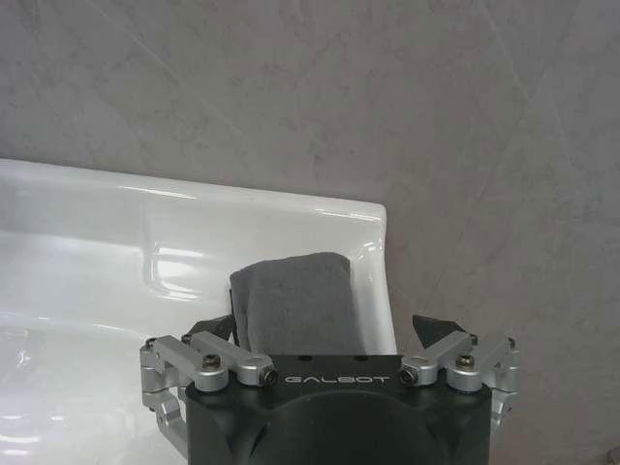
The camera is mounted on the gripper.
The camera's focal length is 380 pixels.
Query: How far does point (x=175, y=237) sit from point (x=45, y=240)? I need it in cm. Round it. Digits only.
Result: 13
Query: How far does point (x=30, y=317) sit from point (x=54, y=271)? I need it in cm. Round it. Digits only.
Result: 5
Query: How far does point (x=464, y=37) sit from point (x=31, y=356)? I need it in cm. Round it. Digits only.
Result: 42
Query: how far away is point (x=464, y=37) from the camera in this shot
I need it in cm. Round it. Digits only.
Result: 27
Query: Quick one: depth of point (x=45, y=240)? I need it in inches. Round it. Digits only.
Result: 14
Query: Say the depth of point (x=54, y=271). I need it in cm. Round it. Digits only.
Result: 35
